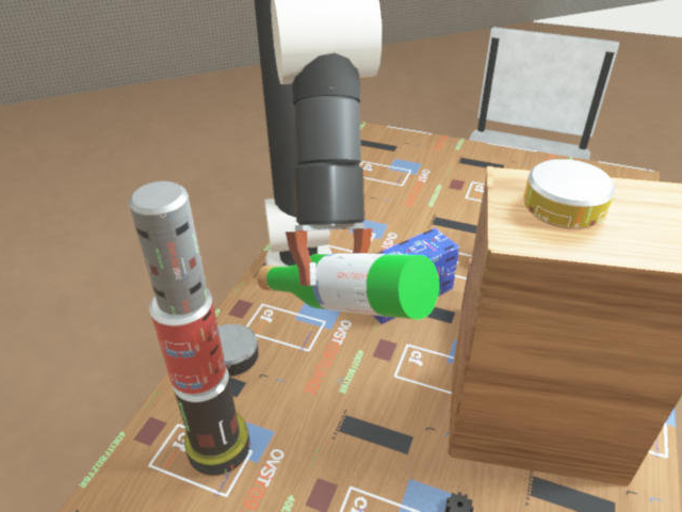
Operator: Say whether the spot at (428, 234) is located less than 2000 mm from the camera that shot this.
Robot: yes
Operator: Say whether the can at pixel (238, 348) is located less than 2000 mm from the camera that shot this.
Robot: yes
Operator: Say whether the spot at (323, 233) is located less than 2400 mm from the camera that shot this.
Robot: yes
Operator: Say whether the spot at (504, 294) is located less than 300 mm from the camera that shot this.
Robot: no
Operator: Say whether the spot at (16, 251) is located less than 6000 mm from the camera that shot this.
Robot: yes
